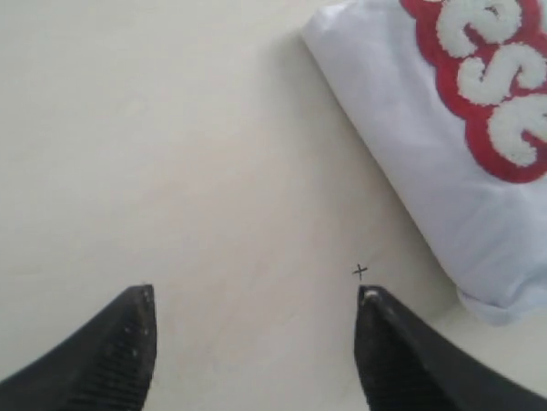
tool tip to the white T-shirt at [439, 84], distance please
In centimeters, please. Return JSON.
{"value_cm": 21.5}

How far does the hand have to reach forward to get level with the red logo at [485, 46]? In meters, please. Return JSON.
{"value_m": 0.189}

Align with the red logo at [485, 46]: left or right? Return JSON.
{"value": "right"}

